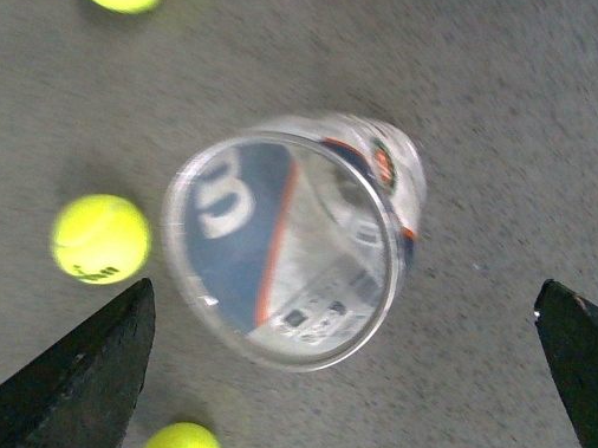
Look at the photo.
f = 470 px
How much jaw opening does the tennis ball at x=101, y=232 require (metres)? 0.070
Tell me how far into the scene the tennis ball at x=101, y=232 sits, measured from the camera. I need it in metres. 0.342
